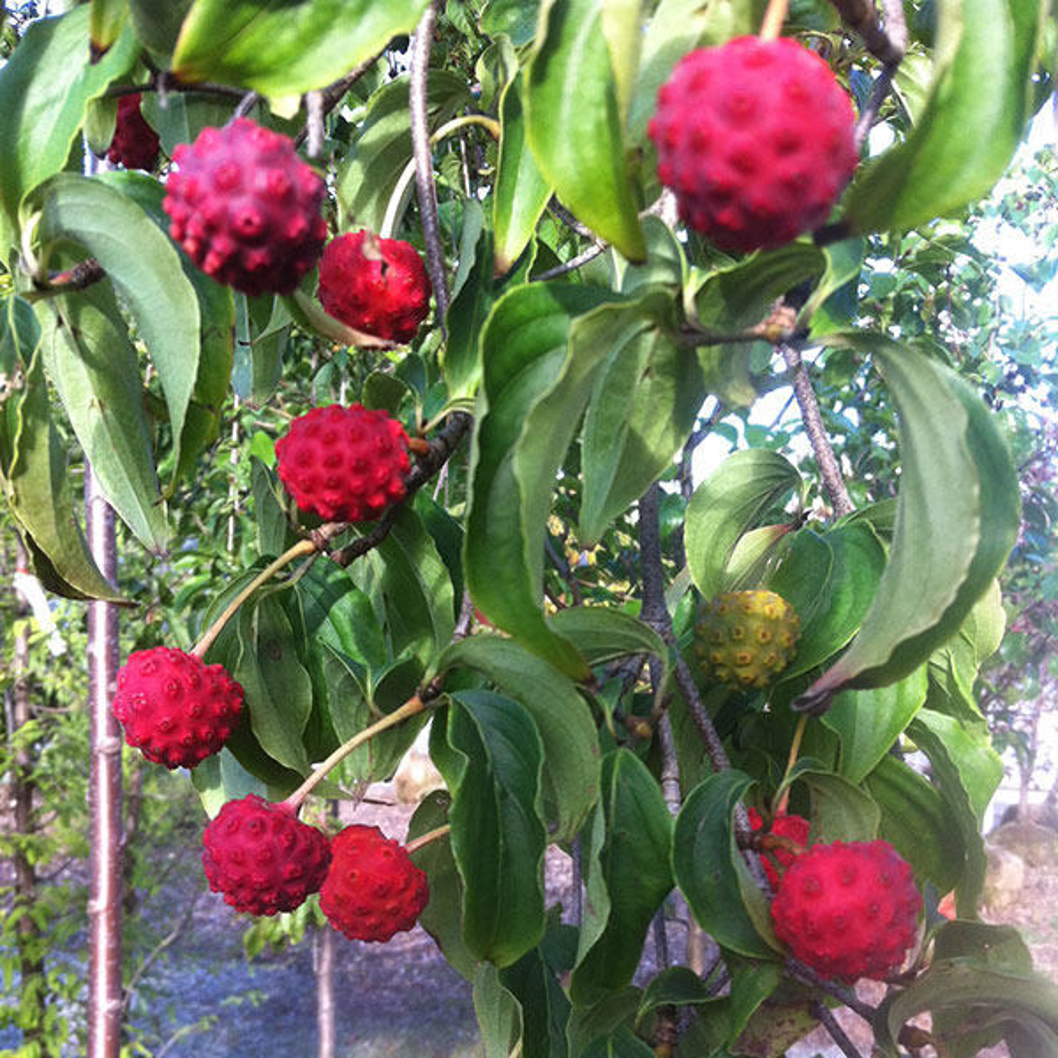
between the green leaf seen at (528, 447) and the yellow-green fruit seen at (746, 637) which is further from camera the yellow-green fruit
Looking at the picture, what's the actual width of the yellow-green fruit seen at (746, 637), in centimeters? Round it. ~2 cm
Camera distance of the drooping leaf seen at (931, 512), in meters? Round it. ~0.26 m
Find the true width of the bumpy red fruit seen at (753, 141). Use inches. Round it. ~1 in
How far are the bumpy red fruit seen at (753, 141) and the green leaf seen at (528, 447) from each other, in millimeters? ~53 mm
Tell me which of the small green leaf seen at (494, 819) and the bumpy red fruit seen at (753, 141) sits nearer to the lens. the bumpy red fruit
